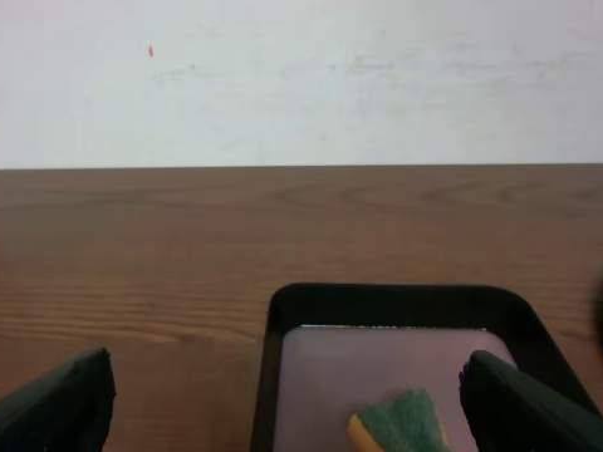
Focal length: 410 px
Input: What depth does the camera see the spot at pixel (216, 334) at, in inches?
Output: It's 12.8 in away.
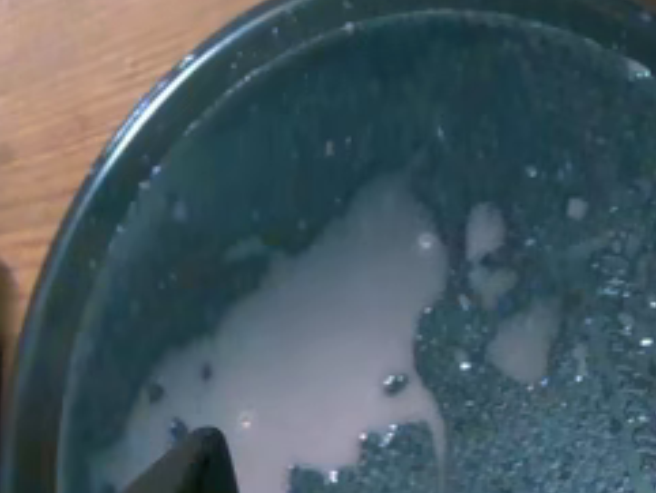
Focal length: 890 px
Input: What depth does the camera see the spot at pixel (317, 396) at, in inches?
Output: It's 13.5 in away.
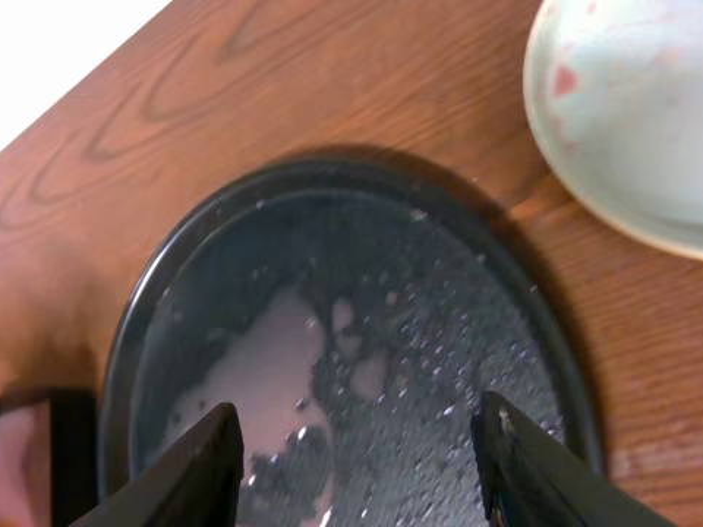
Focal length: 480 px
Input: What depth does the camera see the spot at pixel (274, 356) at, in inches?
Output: It's 12.7 in away.
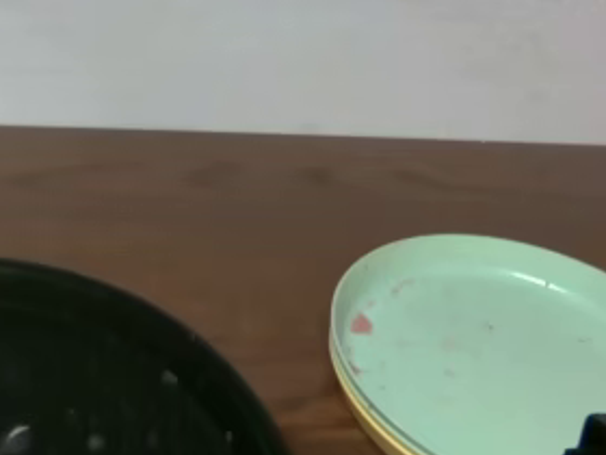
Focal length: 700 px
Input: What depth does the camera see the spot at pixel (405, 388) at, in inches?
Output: It's 13.5 in away.
